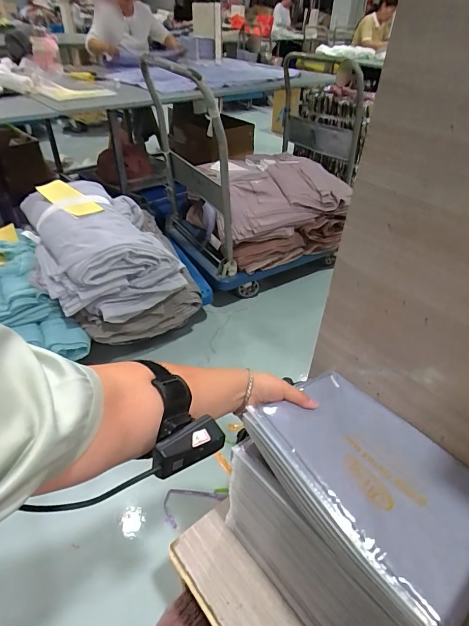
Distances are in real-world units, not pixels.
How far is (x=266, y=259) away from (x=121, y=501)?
969mm

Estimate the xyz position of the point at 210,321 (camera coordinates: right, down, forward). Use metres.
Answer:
(-0.099, 0.035, 1.542)

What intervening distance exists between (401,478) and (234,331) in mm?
1086

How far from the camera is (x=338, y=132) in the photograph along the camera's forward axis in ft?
5.847

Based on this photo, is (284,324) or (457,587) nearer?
(457,587)

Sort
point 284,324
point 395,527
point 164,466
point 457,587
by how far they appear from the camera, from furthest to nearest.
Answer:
point 284,324, point 395,527, point 457,587, point 164,466

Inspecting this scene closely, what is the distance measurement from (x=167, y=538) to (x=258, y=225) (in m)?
1.035

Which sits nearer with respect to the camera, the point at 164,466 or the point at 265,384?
the point at 164,466

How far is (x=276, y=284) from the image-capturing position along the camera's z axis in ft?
5.613

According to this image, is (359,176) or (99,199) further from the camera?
(99,199)

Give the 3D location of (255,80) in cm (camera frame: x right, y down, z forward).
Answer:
(11.0, -124.4, 200.4)

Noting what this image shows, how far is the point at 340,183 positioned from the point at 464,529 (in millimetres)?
1367

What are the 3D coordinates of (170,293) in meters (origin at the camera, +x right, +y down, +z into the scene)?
(-0.209, -0.062, 1.227)

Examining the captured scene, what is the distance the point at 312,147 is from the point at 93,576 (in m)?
1.885

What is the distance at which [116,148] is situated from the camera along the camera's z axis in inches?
78.92

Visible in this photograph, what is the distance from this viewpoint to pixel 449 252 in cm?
40.1

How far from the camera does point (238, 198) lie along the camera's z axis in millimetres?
1494

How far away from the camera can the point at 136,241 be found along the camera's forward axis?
3.680ft

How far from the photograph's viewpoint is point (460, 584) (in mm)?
372

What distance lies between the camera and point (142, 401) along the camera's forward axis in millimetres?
347

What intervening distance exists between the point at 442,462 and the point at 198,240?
4.275 feet

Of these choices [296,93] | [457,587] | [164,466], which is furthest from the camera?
[296,93]

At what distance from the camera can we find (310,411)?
51.1 centimetres
